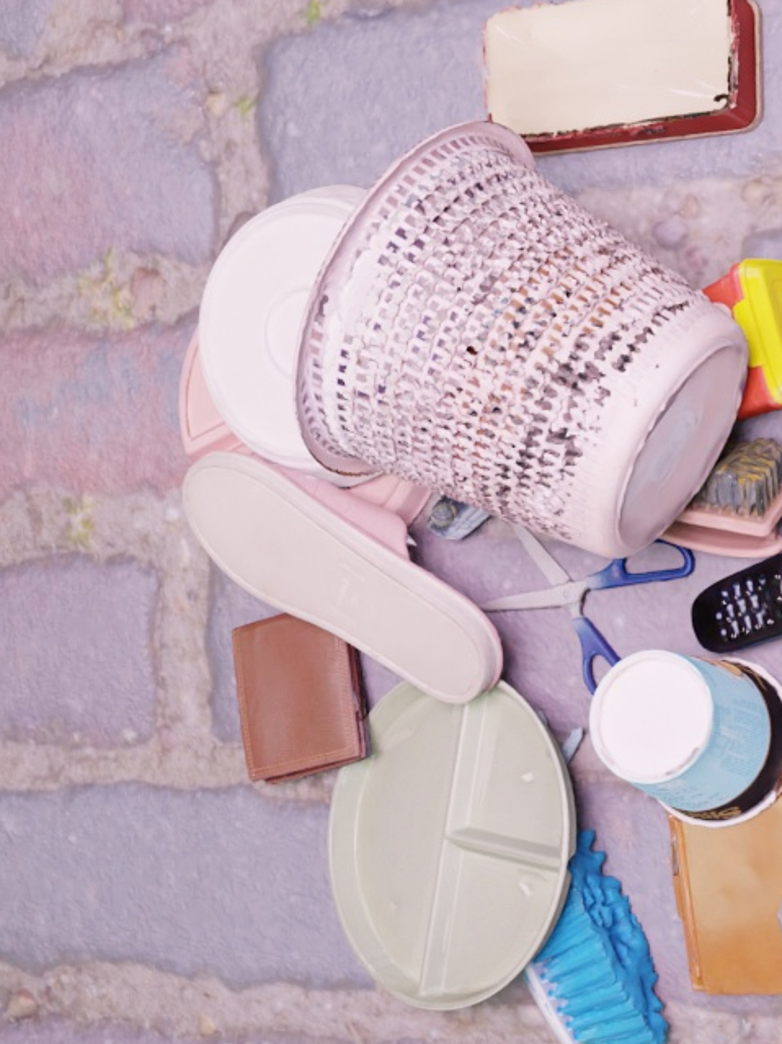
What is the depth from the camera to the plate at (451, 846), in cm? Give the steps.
Edge pixels: (414, 685), (414, 1007)
Physical size across the line of sight ≈ 21.9 cm
Size in the image = 1007 - 685 = 322 px
Focal length ≈ 1500 px
Distance = focal length × physical size / size in the image = 1500 × 21.9 / 322 = 102.0 cm
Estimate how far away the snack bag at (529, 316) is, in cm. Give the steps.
Edge pixels: (519, 230), (519, 374)
Physical size across the line of sight ≈ 9.7 cm
Size in the image = 374 - 230 = 144 px
Distance = focal length × physical size / size in the image = 1500 × 9.7 / 144 = 101.0 cm
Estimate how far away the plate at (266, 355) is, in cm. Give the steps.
Edge pixels: (335, 186), (341, 486)
Physical size across the line of sight ≈ 20.6 cm
Size in the image = √((341 - 335)² + (486 - 186)²) = 300 px
Distance = focal length × physical size / size in the image = 1500 × 20.6 / 300 = 103.0 cm
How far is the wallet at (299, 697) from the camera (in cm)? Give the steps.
Edge pixels: (280, 614), (280, 781)
Physical size across the line of sight ≈ 12.2 cm
Size in the image = 781 - 614 = 167 px
Distance = focal length × physical size / size in the image = 1500 × 12.2 / 167 = 109.6 cm
